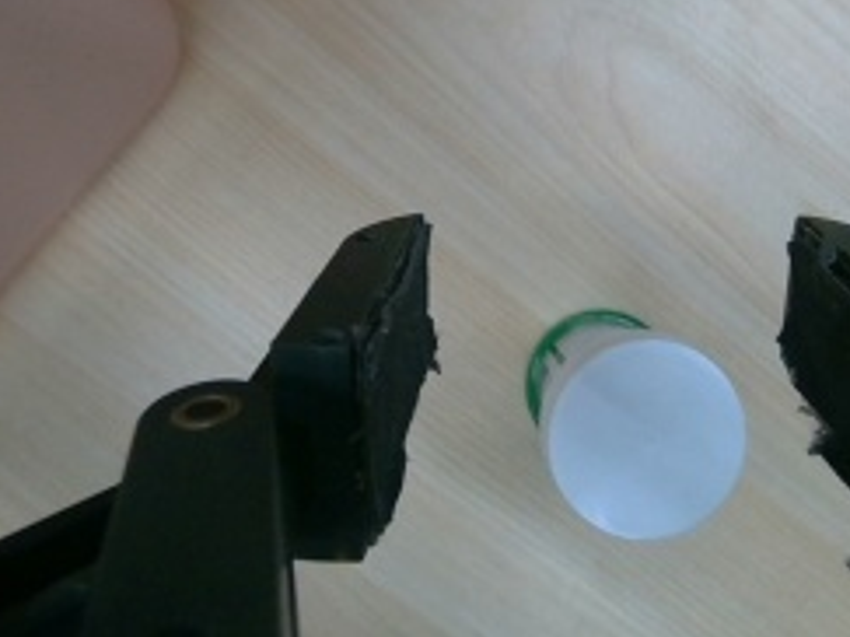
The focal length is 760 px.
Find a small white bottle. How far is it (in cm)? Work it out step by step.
Position in the image: (641, 432)
Endpoints: (583, 517), (676, 341)
Span in the image = √((676 - 583)² + (517 - 341)²) = 199 px
True span ≈ 3.8 cm
Depth = focal length · true span / span in the image = 760 · 3.8 / 199 = 14.5 cm
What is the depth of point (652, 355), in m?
0.149
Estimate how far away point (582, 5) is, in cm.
20.1
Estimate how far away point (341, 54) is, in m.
0.195
